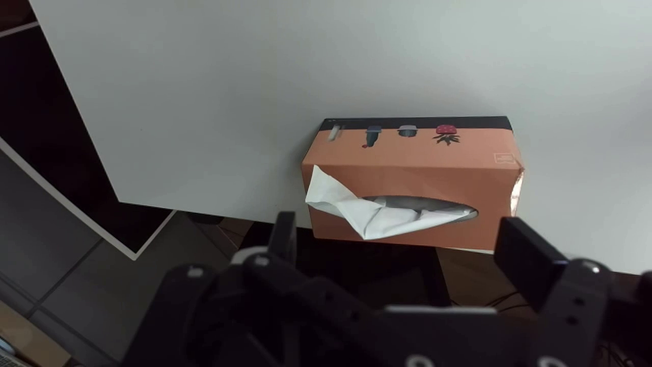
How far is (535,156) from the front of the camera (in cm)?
49.0

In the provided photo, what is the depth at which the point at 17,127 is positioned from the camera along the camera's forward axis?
106.9 centimetres

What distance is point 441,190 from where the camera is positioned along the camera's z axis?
1.321ft

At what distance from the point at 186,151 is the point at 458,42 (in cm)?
44.0

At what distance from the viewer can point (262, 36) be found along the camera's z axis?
47.4cm

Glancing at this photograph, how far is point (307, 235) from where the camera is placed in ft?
2.746

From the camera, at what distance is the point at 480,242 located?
43.6 cm

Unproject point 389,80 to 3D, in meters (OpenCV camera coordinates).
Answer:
(0.077, -0.133, 0.472)

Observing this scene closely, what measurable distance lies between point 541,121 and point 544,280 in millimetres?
400

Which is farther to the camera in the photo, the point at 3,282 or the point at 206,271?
the point at 3,282

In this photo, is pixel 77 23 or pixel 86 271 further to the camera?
pixel 86 271

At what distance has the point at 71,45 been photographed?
0.543 m

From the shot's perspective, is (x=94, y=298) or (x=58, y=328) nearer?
(x=58, y=328)

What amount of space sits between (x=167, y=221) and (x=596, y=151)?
136.7cm

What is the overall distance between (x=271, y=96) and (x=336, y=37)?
12.4 centimetres

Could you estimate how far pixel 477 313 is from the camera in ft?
0.316

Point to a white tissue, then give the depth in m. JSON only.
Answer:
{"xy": [351, 206], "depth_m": 0.368}

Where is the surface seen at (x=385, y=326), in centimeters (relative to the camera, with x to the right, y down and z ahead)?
(1.2, 3.0, 7.8)
